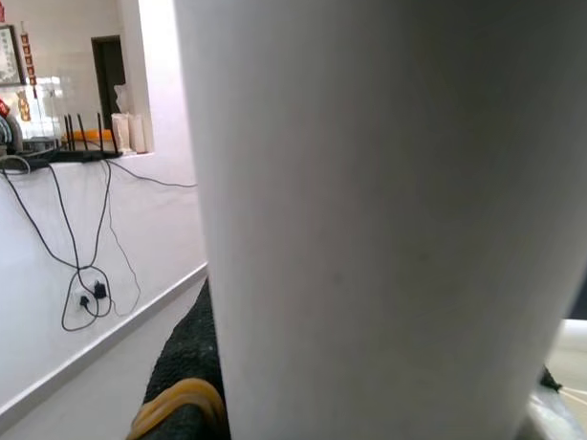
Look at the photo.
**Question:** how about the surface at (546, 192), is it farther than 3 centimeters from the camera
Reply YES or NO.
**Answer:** YES.

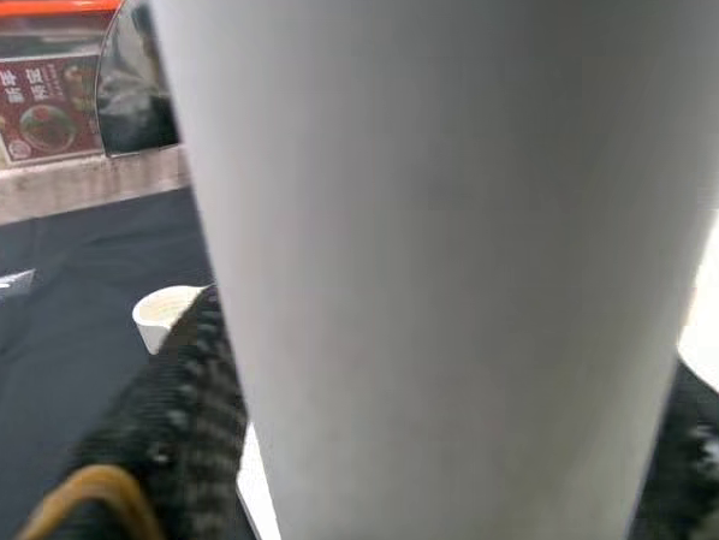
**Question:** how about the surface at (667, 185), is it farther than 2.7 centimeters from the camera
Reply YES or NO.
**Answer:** YES.

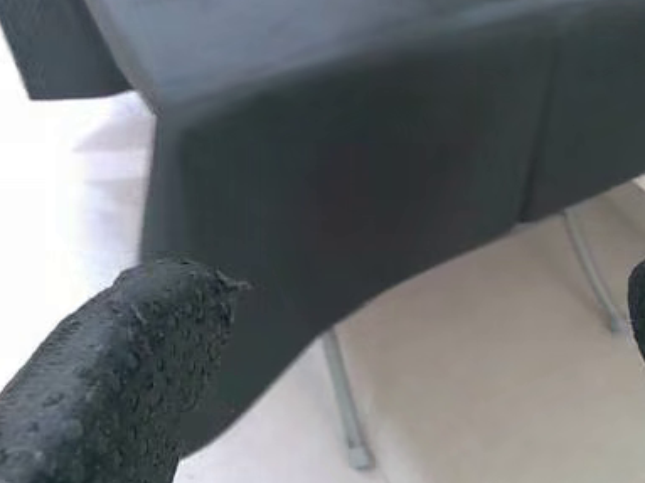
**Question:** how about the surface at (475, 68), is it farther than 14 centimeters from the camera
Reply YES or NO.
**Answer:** YES.

